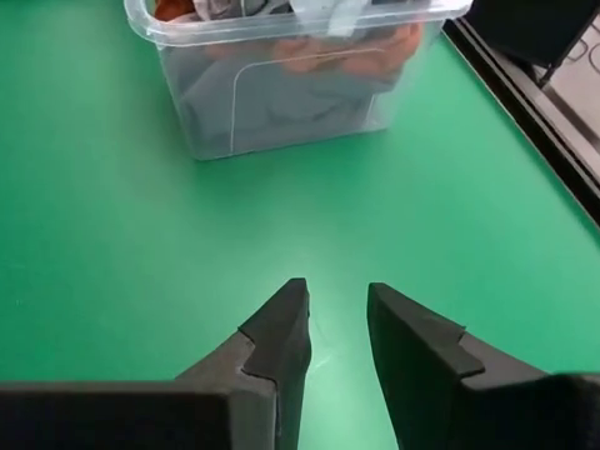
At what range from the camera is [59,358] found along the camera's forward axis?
283mm

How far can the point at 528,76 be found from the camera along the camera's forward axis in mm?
2225

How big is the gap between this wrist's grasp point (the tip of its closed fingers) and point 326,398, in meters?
0.209

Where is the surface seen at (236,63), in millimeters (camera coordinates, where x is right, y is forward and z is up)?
(-46, 295, 119)

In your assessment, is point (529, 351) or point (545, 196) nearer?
point (529, 351)

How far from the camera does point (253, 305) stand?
0.320 m

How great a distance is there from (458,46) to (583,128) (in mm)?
1948

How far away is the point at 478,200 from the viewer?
0.405m

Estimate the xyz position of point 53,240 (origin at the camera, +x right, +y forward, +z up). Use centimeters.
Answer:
(-20.6, 33.1, -1.3)

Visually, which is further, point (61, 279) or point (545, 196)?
point (545, 196)

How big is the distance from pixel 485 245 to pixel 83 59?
1.567 ft

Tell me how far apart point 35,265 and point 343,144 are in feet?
0.993

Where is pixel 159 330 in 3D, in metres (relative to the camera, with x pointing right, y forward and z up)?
(-0.106, 0.301, -0.080)

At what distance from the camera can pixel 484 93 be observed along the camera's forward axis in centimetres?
50.0

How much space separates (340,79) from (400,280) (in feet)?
0.593

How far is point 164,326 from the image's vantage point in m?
0.303

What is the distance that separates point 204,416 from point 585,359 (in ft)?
1.285

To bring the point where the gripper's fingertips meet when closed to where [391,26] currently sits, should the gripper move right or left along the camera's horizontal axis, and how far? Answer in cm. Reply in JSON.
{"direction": "right", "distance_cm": 6.2}

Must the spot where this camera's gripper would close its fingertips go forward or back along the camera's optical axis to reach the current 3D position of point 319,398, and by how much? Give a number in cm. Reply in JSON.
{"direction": "forward", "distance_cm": 17.9}

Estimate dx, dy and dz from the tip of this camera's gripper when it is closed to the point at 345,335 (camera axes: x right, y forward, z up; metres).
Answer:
(0.027, 0.206, -0.068)

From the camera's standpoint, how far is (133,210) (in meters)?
0.355

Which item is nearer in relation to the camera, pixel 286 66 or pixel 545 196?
pixel 286 66

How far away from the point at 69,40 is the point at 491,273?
1.731 ft

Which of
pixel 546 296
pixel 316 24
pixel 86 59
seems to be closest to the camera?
pixel 316 24

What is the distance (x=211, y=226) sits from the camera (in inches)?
14.00

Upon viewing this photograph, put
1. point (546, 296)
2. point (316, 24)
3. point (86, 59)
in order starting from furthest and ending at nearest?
point (86, 59), point (546, 296), point (316, 24)

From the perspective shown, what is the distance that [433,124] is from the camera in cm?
45.9
